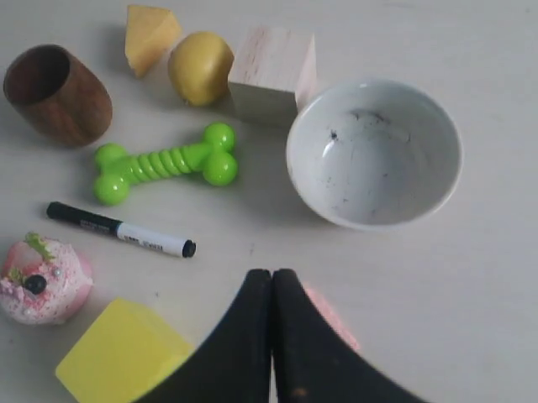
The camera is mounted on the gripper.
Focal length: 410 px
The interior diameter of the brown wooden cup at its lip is 6.3 centimetres.
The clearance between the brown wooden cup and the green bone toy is 2.5 centimetres.
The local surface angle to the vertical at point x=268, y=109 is 2°.
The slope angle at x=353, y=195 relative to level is 3°.
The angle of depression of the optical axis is 67°.
